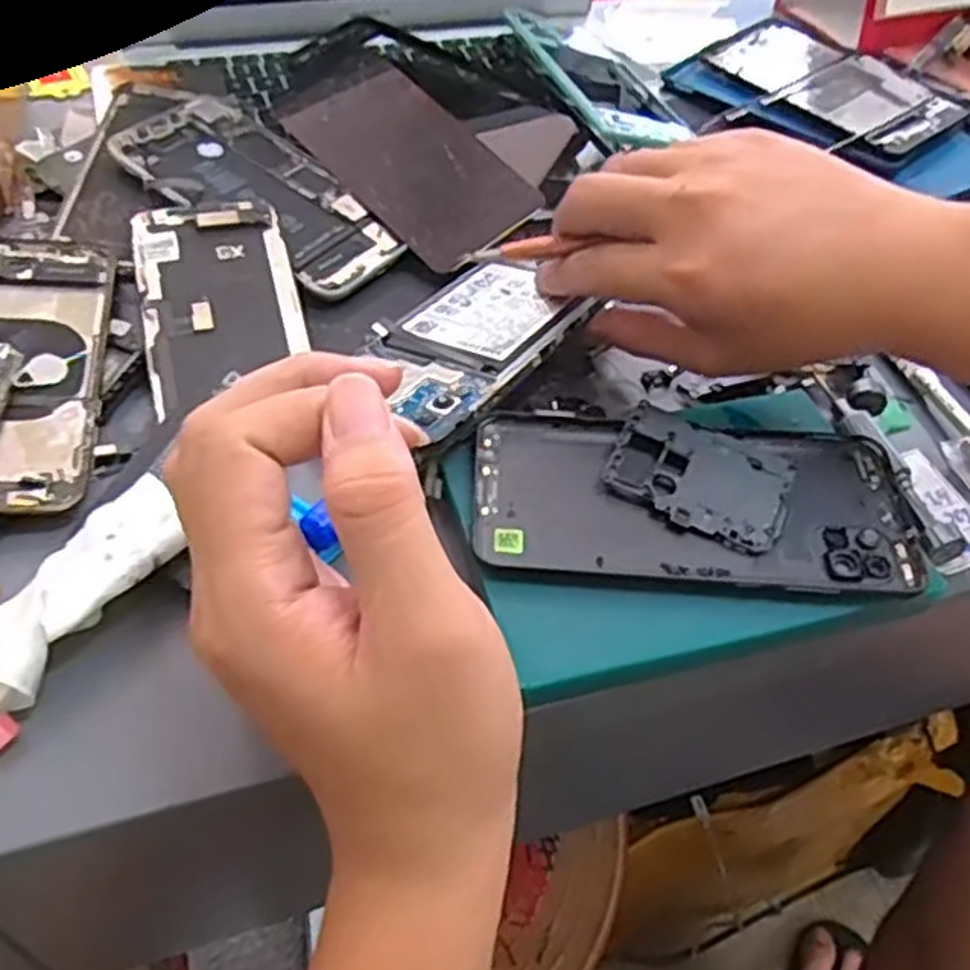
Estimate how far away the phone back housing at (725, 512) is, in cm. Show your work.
Endpoints: (473, 497), (915, 532)
Real size ≈ 16.7 cm
Apparent size = sqrt((915 - 473)^2 + (532 - 497)^2) = 443 px
Focal length ≈ 890 px
Distance from the camera = focal length * real size / apparent size = 890 * 16.7 / 443 = 33.6 cm
